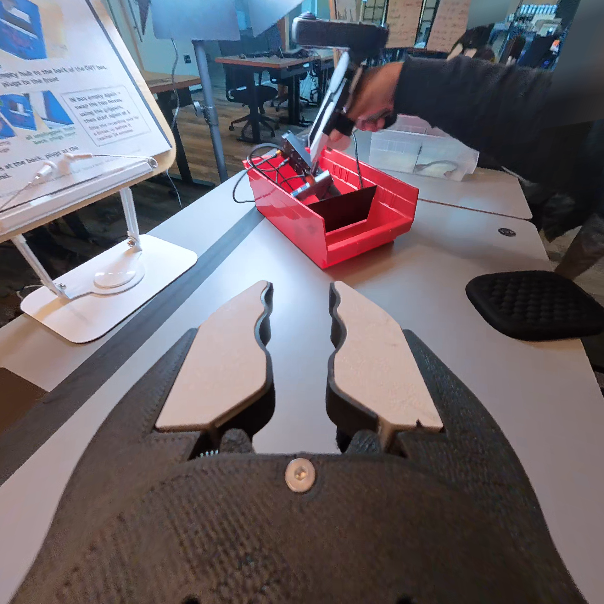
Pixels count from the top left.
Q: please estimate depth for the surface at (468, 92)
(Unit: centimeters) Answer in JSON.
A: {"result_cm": 32.7}
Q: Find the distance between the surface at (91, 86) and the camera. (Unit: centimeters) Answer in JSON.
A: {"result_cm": 30.4}
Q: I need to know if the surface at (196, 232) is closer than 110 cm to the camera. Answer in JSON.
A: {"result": true}
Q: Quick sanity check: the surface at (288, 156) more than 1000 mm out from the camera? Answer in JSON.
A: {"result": false}
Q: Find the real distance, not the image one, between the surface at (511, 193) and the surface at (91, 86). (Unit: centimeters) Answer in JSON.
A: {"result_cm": 89.4}
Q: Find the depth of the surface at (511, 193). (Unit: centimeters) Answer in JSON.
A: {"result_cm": 67.8}
